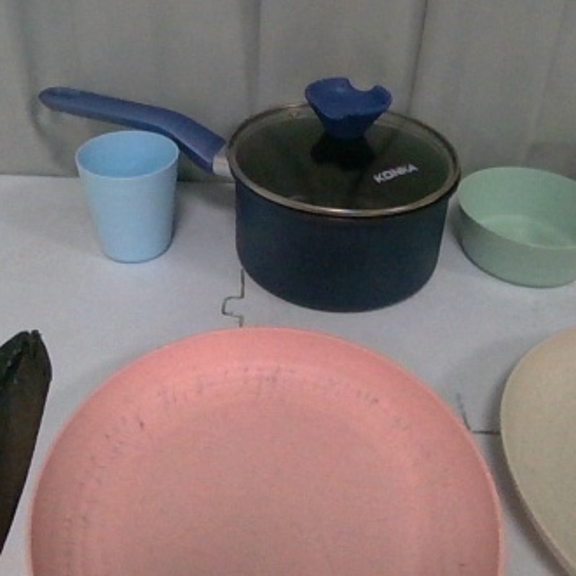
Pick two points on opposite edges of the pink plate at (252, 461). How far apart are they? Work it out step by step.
Actual size ≈ 22.5 cm
Edge pixels: (44, 464), (484, 464)
Size in pixels = 484 − 44 = 440 px
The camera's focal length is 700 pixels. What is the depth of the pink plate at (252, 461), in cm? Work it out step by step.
Depth = focal length × actual size ÷ size in pixels = 700 × 22.5 ÷ 440 = 35.8 cm
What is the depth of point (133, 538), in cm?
34.7
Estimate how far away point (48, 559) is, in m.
0.320
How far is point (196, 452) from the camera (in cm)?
39.3
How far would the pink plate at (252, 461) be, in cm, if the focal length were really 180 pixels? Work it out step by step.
Depth = focal length × actual size ÷ size in pixels = 180 × 22.5 ÷ 440 = 9.2 cm
